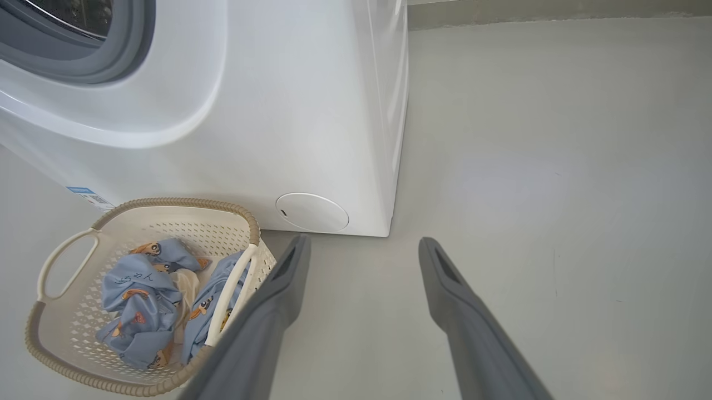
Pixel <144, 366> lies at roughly 13 inches from the camera.
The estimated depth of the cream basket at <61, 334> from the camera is 13 inches.
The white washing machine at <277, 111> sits 10 inches from the camera.
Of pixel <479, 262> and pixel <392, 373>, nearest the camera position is pixel <392, 373>.
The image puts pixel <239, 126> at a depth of 11 inches.
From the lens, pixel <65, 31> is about 12 inches away.
